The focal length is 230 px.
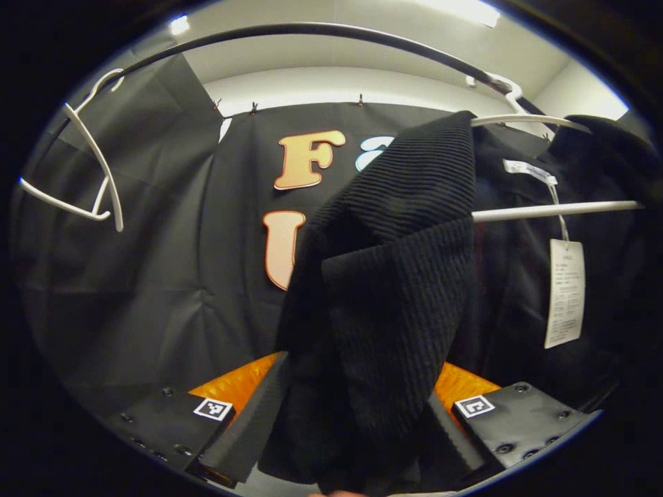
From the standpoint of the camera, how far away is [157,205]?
23.79 inches

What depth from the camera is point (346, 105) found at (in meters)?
0.904

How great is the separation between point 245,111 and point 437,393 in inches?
56.77

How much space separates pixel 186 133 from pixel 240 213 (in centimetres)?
50.7

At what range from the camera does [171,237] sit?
0.668 m

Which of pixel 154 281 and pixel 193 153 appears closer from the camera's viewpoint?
pixel 154 281

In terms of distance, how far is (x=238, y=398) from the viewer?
3.05 inches

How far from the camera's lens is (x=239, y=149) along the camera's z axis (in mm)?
903

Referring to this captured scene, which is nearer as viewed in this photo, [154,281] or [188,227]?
[154,281]

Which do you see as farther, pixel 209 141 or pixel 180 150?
pixel 209 141

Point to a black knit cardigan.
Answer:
(385, 276)

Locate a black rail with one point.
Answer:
[315,29]

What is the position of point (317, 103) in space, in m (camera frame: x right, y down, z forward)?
(-0.083, -0.853, 0.925)

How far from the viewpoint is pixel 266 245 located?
81.3 centimetres

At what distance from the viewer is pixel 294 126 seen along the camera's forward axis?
0.885 metres

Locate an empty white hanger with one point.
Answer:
[94, 147]

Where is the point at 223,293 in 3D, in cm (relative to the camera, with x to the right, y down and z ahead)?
(-42.7, 20.0, 79.0)

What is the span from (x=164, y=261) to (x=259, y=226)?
0.400m

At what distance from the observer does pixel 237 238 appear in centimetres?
84.3

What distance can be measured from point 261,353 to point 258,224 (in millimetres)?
580
